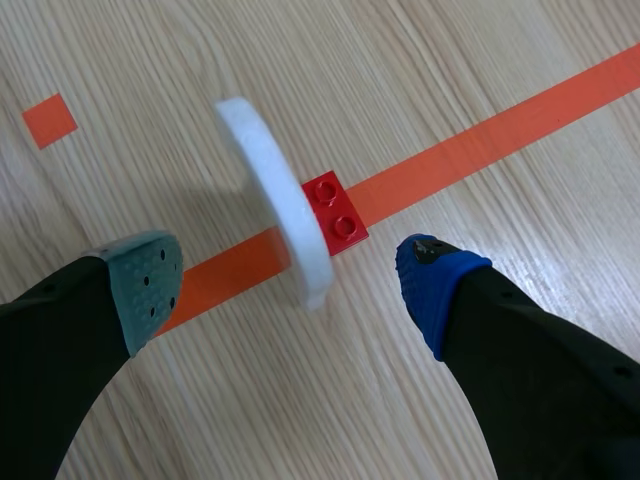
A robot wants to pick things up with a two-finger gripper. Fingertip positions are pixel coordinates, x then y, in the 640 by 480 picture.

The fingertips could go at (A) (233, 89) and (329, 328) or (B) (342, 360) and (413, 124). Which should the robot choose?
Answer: A

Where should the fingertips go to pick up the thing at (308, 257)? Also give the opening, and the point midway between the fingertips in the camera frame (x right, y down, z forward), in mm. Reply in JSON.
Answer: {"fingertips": [[223, 195], [312, 152]], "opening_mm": 34, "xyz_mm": [-20, -22, 134]}

